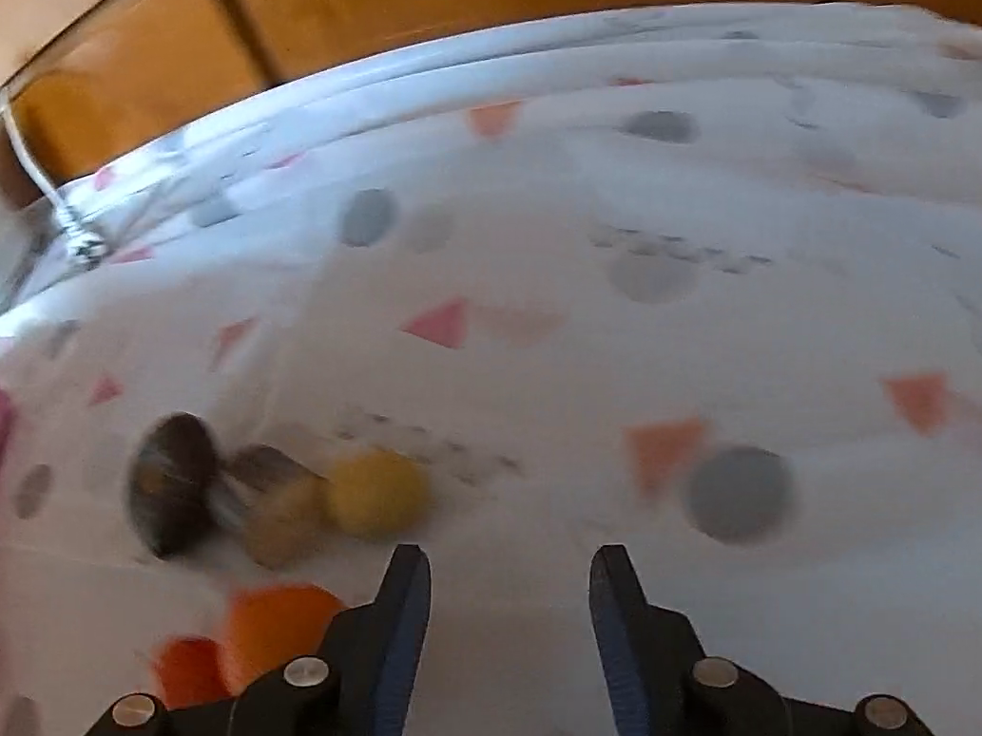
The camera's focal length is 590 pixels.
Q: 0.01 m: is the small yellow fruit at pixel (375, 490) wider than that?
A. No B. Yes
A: B
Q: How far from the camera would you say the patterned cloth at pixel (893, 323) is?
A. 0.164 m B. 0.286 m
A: A
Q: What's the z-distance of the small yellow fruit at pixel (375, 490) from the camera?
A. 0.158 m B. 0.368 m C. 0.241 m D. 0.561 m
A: A
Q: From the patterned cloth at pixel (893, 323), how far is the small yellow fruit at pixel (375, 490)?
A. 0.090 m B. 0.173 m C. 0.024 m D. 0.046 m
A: B
